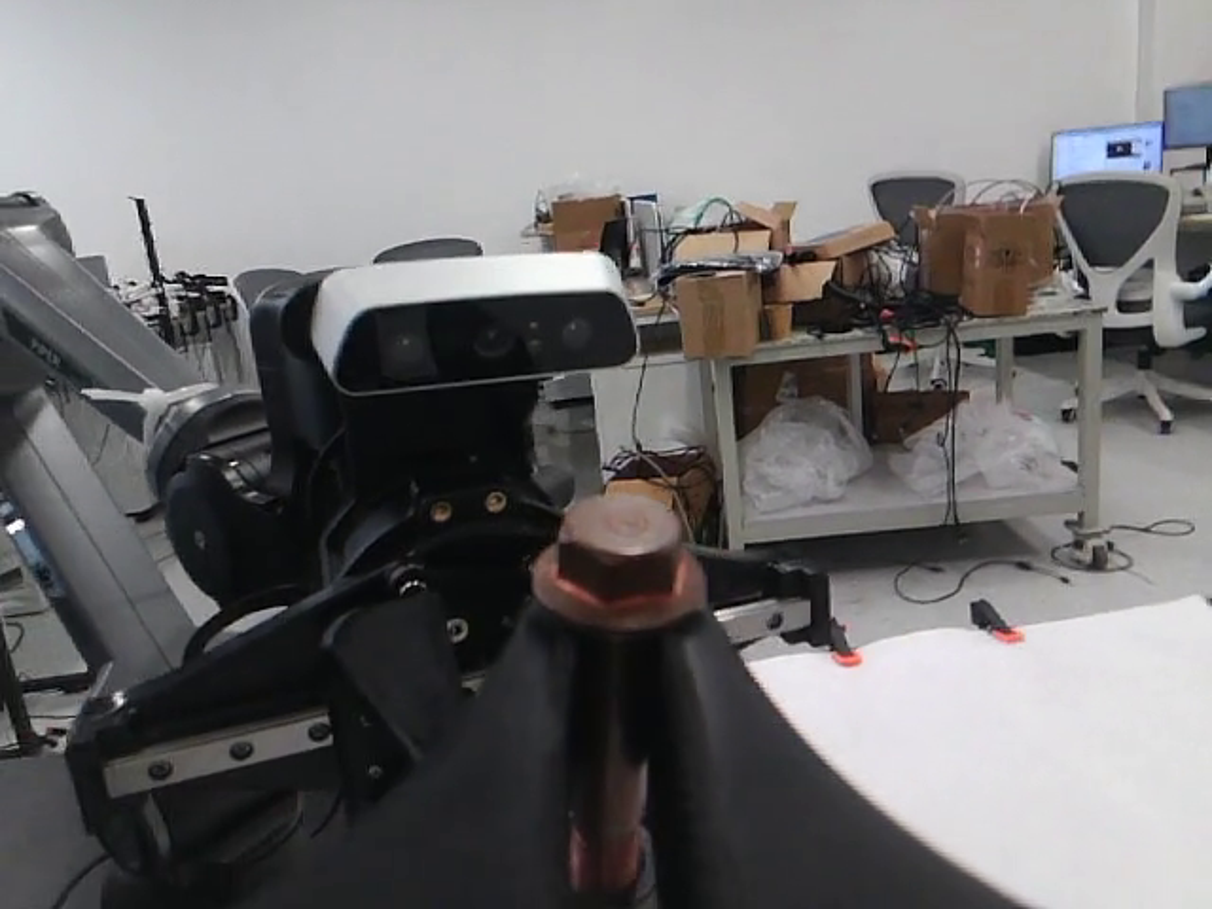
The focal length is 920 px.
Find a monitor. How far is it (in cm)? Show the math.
Position in the image: (1129, 146)
Edges: (1054, 155), (1161, 147)
Size in the image = √((1161 − 1054)² + (155 − 147)²) = 107 px
Real size ≈ 41.3 cm
Depth = focal length × real size / size in the image = 920 × 41.3 / 107 = 355.1 cm
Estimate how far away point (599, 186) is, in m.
3.556
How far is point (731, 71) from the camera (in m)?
3.502
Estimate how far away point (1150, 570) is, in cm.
211.5
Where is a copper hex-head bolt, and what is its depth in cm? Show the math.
Position in the image: (620, 572)
Edges: (538, 562), (695, 562)
Size in the image = 695 − 538 = 157 px
Real size ≈ 1.8 cm
Depth = focal length × real size / size in the image = 920 × 1.8 / 157 = 10.5 cm
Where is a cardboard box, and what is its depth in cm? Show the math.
Position in the image: (716, 303)
Edges: (717, 273), (717, 356)
Size in the image = 356 − 273 = 83 px
Real size ≈ 18.9 cm
Depth = focal length × real size / size in the image = 920 × 18.9 / 83 = 209.5 cm
